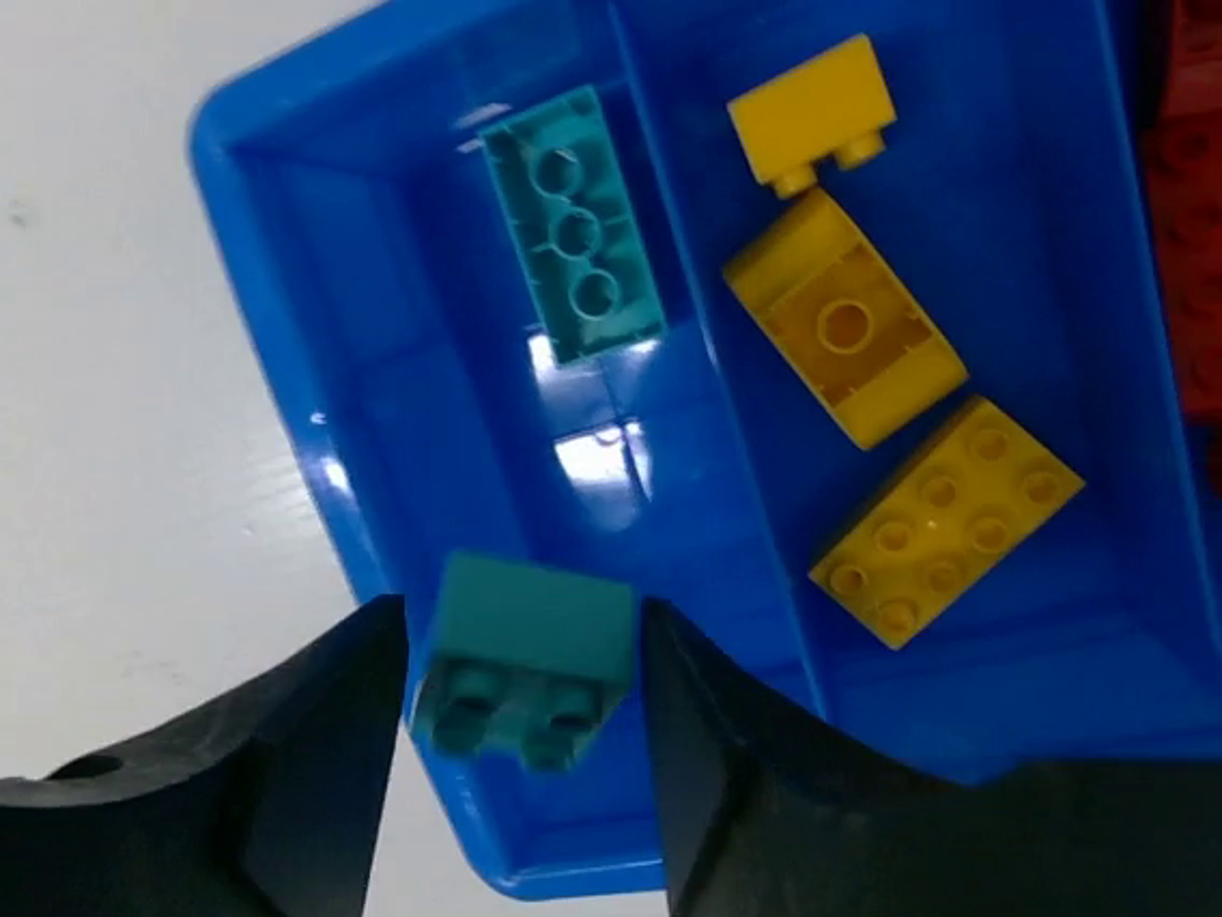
1. Measured horizontally, which is nearer the right border of the photo: the cyan-on-green lego seen at (x=530, y=644) or the yellow brick seen at (x=827, y=106)? Answer in JSON.
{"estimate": "the yellow brick"}
2. After mirroring the image left-to-right, is the yellow brick seen at (x=827, y=106) on the left or right side? Answer in JSON.
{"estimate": "left"}
